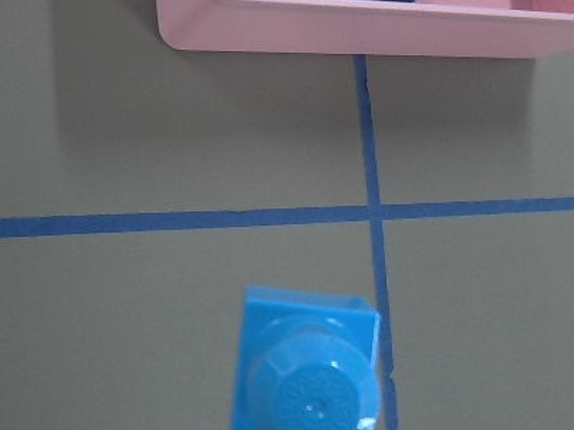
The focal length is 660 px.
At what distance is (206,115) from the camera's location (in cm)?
38.0

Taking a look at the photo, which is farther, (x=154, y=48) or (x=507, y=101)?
(x=507, y=101)

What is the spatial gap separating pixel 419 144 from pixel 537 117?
0.12 meters

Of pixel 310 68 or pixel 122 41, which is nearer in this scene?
pixel 122 41

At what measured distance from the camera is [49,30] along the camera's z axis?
34.1 cm

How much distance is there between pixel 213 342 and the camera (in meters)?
0.37

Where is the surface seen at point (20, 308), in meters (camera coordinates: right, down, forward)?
(-0.133, 0.047, 0.326)

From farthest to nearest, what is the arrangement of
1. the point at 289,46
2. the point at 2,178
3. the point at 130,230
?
the point at 289,46, the point at 130,230, the point at 2,178

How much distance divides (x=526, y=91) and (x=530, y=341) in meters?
0.18

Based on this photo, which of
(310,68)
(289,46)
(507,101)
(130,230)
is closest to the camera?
(130,230)

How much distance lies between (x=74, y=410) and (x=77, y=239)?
0.09 m

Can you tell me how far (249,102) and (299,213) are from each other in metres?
0.07

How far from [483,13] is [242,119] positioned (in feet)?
0.48

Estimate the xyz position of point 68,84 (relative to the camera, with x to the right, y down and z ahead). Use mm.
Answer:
(-116, -70, 344)

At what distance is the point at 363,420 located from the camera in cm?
14.6

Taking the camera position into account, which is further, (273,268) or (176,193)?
(273,268)

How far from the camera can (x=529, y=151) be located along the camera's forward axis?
49.9 centimetres

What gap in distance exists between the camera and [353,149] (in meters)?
0.43

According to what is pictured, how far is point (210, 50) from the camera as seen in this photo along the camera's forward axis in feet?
1.24

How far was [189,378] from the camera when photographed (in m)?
0.36

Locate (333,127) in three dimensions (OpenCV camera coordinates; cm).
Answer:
(2.9, -5.6, 42.1)

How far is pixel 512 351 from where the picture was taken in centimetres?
47.5

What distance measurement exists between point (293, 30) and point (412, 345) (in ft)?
0.71
